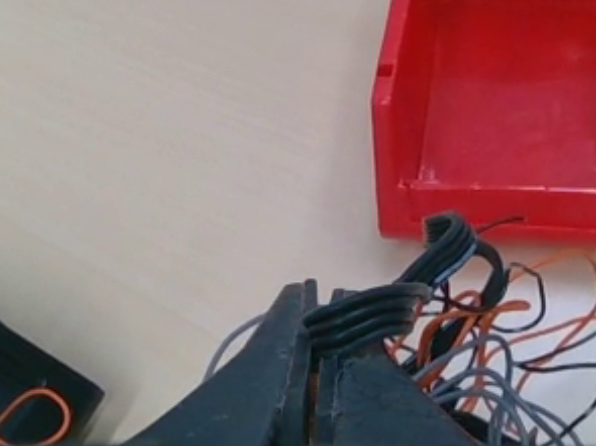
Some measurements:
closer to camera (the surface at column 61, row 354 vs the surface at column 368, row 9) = surface at column 61, row 354
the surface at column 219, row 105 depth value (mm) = 463
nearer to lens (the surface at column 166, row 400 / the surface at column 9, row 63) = surface at column 166, row 400
